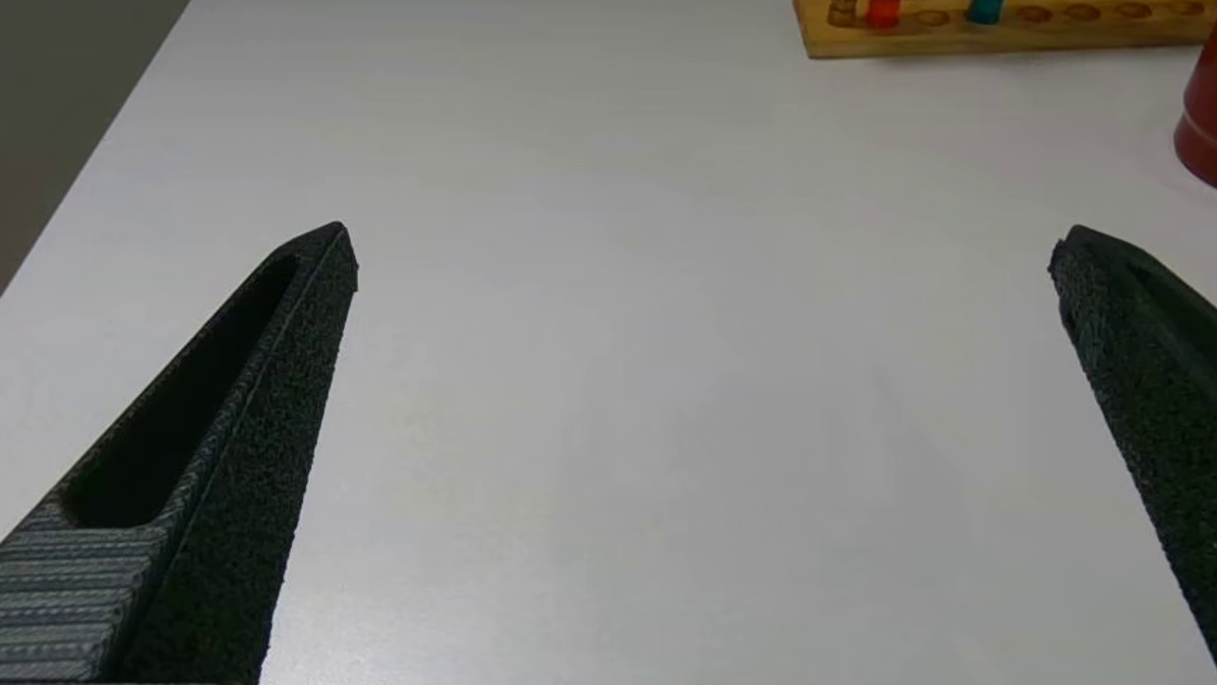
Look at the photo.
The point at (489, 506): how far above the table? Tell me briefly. Measured up from the table, the point at (489, 506) is at 0.0 cm.
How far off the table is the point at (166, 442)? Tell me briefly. Measured up from the table, the point at (166, 442) is at 21.7 cm.
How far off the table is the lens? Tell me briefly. The camera is 28.8 cm above the table.
